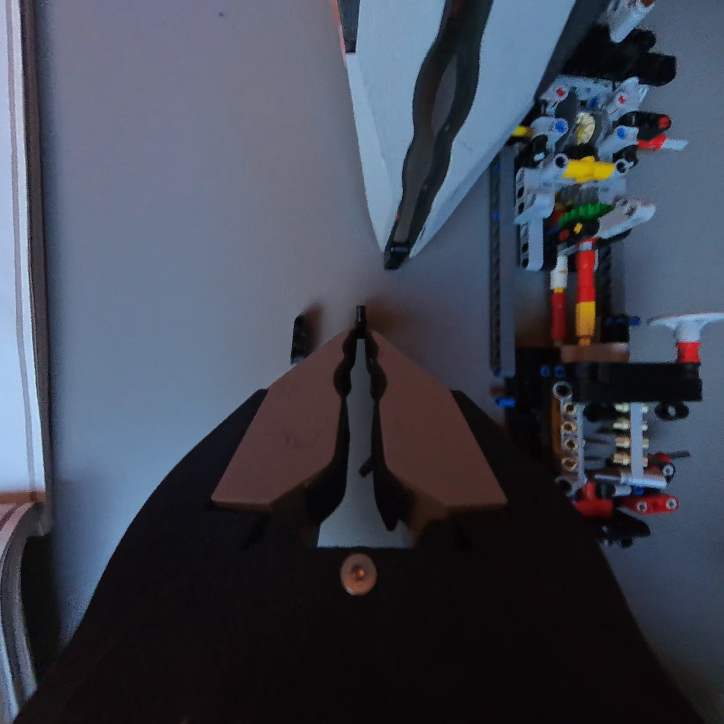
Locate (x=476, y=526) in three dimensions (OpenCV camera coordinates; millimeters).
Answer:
(23, 33, 60)

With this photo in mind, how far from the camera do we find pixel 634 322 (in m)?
0.148

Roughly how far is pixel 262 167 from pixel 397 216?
0.079m

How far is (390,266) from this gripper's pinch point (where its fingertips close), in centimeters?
3.5

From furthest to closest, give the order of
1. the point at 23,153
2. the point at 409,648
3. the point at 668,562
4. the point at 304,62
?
the point at 668,562
the point at 304,62
the point at 23,153
the point at 409,648

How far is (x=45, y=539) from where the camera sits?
13.5cm

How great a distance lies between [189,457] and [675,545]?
10.41 inches

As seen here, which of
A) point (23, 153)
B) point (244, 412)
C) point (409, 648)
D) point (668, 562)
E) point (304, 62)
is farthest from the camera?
point (668, 562)

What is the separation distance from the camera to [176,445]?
0.143m

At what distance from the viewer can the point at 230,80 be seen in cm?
14.6

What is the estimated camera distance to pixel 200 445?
0.077 metres

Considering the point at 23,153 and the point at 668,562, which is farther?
the point at 668,562

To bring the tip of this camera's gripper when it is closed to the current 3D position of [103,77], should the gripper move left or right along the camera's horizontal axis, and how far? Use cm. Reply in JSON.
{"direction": "left", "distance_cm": 11.7}

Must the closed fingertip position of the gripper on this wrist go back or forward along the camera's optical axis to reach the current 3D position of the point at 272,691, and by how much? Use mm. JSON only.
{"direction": "back", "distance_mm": 113}

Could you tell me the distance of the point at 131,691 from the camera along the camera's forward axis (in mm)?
39

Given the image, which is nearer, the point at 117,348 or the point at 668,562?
the point at 117,348

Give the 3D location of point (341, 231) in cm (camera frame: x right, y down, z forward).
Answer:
(-1.0, -6.6, 15.4)

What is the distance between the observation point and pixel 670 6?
0.178 metres

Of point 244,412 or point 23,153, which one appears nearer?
point 244,412

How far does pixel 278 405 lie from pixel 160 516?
37 millimetres

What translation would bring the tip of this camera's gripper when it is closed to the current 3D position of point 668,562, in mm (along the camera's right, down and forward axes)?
(180, 133, 26)

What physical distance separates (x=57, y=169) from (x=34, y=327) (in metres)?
0.072

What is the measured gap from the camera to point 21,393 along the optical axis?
130 millimetres

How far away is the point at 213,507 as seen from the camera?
0.064 metres

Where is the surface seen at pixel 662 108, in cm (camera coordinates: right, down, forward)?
(17.6, -14.8, 17.8)

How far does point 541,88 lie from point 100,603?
0.558 ft

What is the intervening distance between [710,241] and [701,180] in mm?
37
